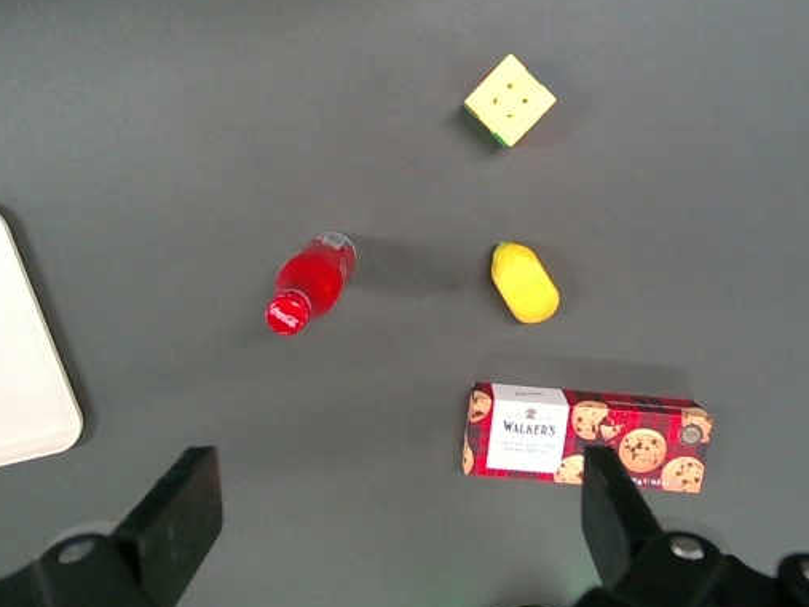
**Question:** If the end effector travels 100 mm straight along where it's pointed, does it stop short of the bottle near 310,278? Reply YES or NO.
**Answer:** YES

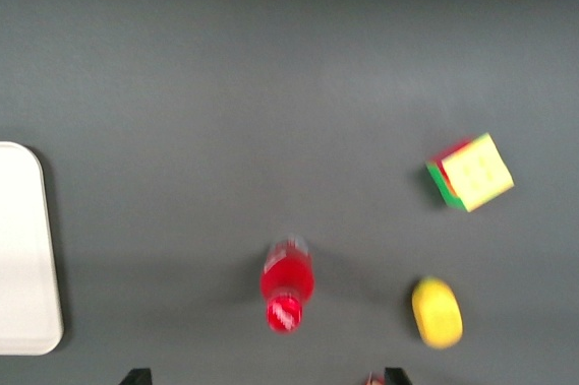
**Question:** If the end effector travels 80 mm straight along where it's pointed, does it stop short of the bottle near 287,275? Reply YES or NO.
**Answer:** YES

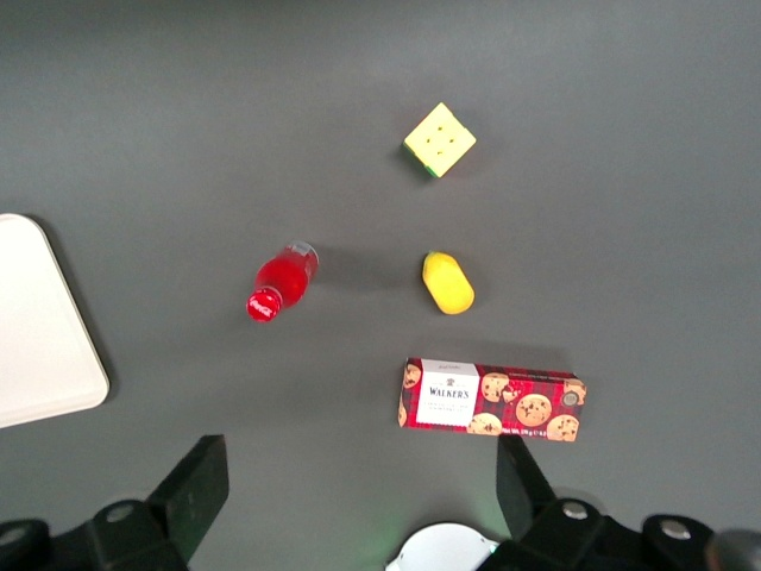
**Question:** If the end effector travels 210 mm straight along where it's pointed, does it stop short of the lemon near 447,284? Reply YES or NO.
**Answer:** YES

